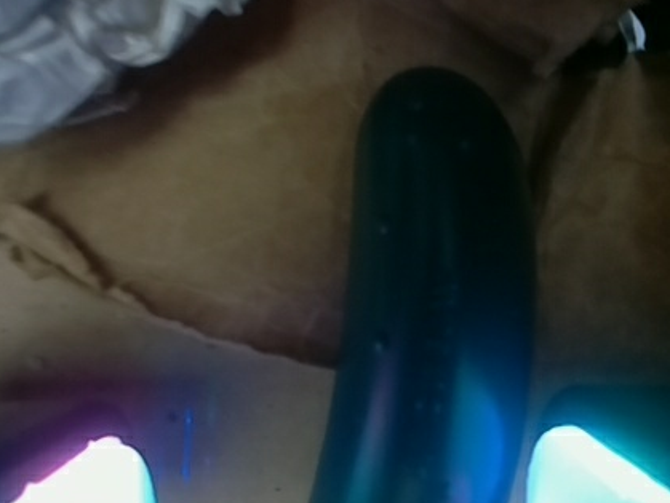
Operator: What distance separates the spot at <517, 8> from the camera, in cm? Digits only.
Robot: 7.2
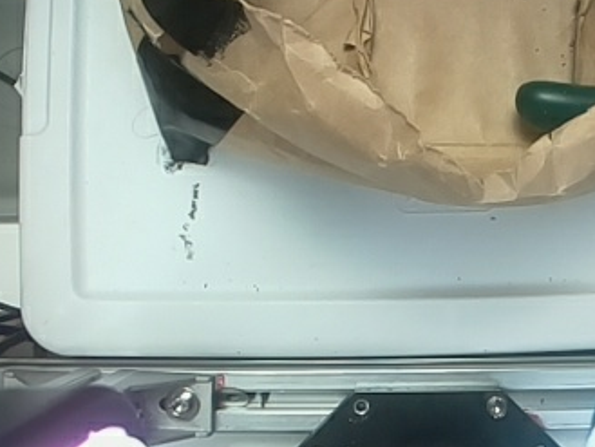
Operator: What distance separates the spot at <0, 49> from the camera, in cm? Digits only.
Robot: 36.7
